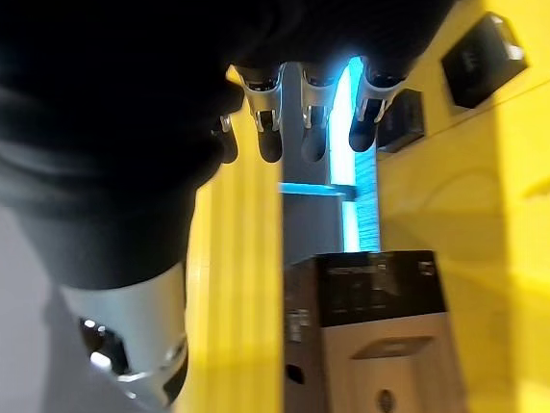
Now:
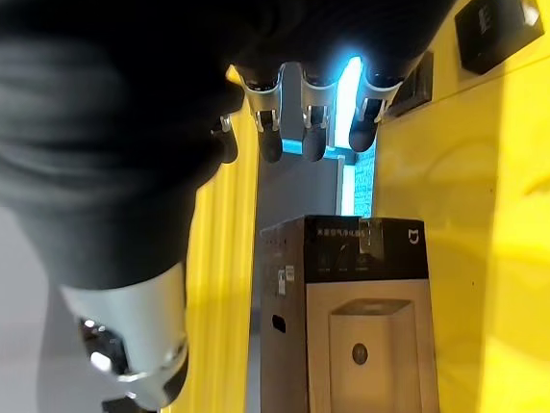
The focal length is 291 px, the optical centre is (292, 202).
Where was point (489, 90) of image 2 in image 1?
[482, 122]
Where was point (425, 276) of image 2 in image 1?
[444, 309]
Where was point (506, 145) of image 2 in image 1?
[505, 173]
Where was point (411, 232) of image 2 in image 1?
[423, 264]
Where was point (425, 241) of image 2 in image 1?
[439, 271]
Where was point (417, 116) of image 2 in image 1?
[414, 151]
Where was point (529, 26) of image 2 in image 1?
[514, 60]
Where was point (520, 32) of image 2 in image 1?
[506, 66]
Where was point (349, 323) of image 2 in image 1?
[371, 368]
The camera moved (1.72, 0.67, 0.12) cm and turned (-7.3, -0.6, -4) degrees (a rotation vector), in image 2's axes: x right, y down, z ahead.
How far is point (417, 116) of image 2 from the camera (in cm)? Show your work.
Match in image 1: (414, 151)
Lens distortion: small
Corrected for the turn = (414, 151) rotated by (7.3, 0.6, 4) degrees = (426, 121)
Disparity in x = 426 − 417 = 9 px, too small to triangulate
Estimated depth ≈ 55.2 cm
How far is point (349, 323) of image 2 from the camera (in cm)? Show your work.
Match in image 1: (371, 368)
Lens distortion: small
Corrected for the turn = (371, 368) rotated by (7.3, 0.6, 4) degrees = (359, 327)
Disparity in x = 359 − 349 = 10 px
Pixels from centre = 359 − 292 = 67 px
Depth = (focal length × move right − pixels from centre × move ahead) ÷ disparity = (291 × 1.72 − 67 × 0.12) ÷ 10 = (500.52 − 8.04) ÷ 10 = 492.48 ÷ 10 = 49.2 cm
